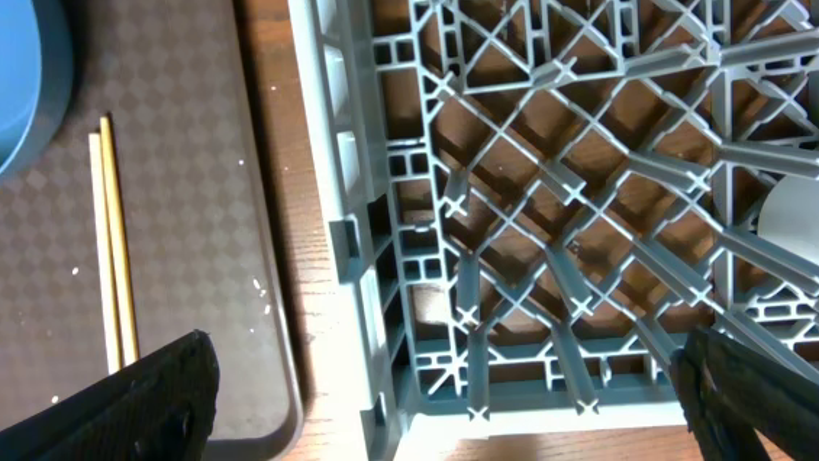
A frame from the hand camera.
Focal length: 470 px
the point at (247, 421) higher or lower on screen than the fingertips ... lower
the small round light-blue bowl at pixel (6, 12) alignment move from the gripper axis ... 27.8 cm to the left and 5.5 cm up
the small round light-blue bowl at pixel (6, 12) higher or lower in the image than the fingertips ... higher
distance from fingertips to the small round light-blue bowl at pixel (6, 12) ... 37.5 cm
